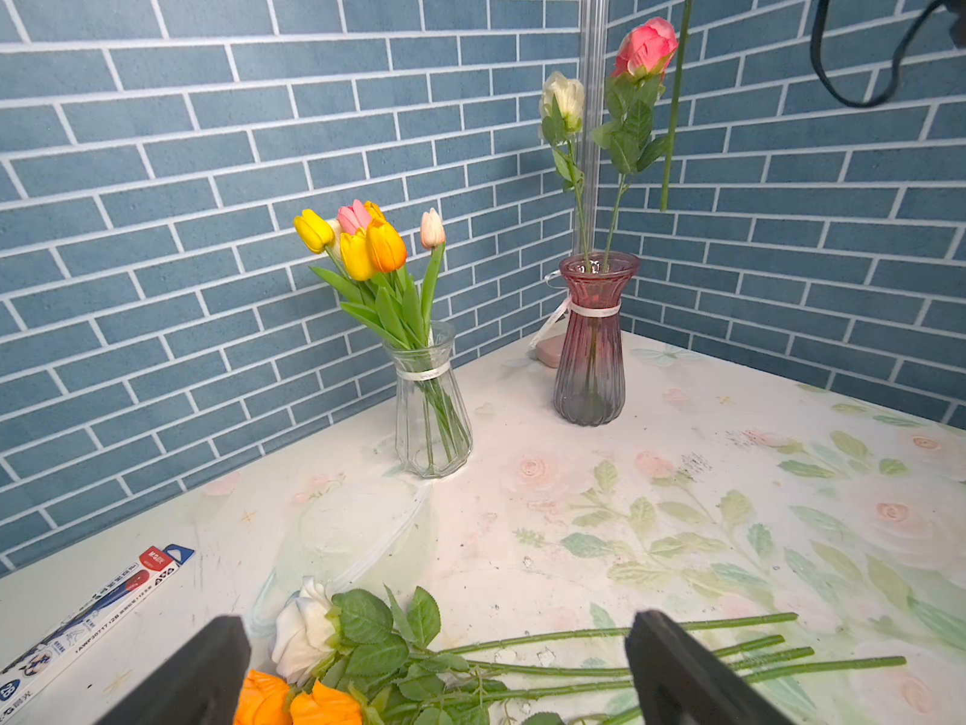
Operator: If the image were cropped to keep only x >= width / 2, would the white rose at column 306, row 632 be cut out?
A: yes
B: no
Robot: A
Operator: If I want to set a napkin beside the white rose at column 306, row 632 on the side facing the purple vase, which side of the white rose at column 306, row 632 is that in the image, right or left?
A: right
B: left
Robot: A
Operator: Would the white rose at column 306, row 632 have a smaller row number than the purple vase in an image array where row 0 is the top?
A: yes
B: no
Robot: B
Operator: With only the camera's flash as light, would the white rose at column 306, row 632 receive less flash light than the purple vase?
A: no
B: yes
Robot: A
